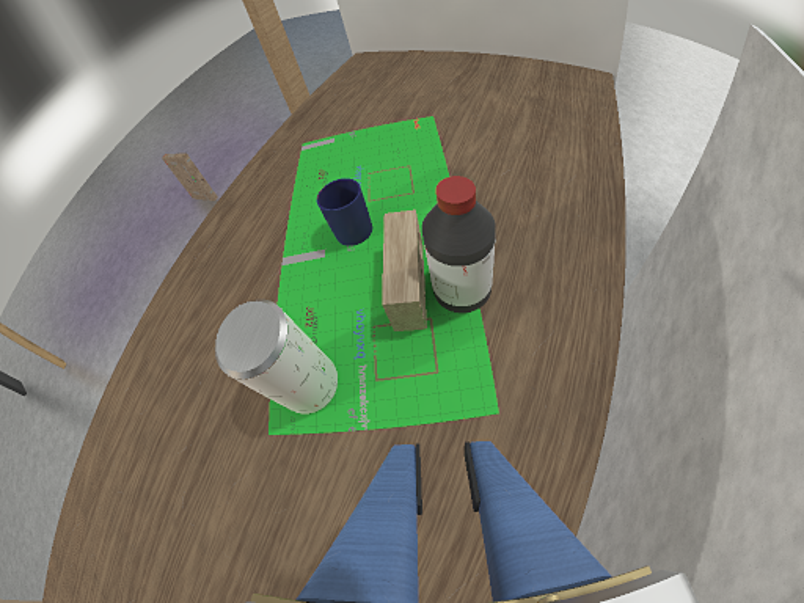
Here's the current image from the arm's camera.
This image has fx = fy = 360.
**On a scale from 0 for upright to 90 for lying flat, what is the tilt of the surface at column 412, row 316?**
0°

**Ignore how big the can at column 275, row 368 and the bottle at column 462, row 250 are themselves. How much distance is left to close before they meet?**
12cm

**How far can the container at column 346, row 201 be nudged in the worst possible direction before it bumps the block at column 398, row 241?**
4cm

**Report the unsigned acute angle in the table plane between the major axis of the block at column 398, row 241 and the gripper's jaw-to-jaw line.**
90°

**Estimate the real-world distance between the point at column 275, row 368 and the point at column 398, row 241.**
17cm

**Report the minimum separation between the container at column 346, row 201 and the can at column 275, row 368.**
14cm

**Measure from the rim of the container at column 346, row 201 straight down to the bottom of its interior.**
6cm

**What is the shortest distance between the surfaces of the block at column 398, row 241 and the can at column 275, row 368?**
7cm

